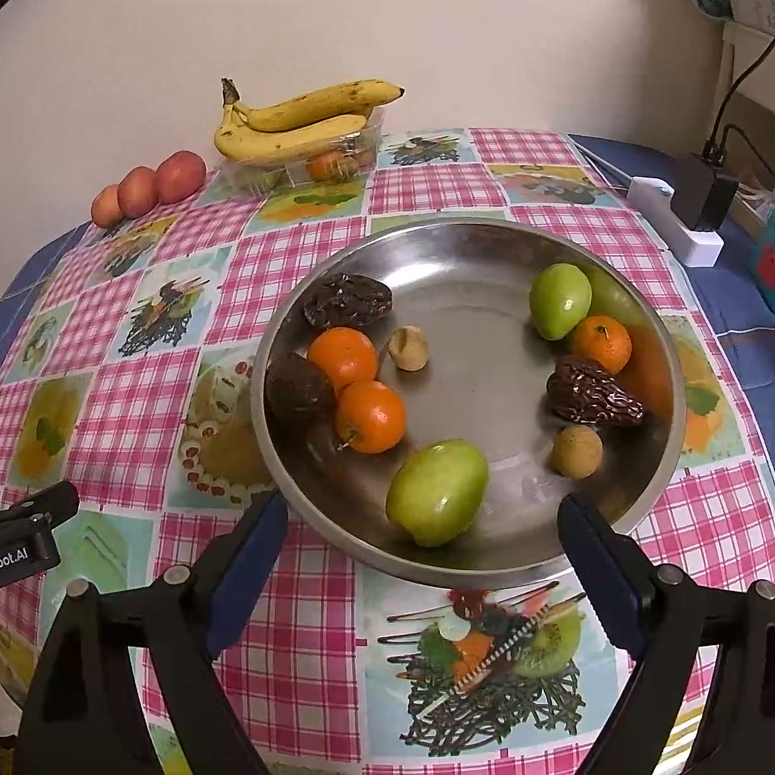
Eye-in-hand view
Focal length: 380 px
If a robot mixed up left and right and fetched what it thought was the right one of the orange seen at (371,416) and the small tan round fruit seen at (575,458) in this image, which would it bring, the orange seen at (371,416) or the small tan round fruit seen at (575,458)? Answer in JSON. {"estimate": "the orange"}
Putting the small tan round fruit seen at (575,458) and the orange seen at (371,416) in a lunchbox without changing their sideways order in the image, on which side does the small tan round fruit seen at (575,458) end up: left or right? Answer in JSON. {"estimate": "right"}
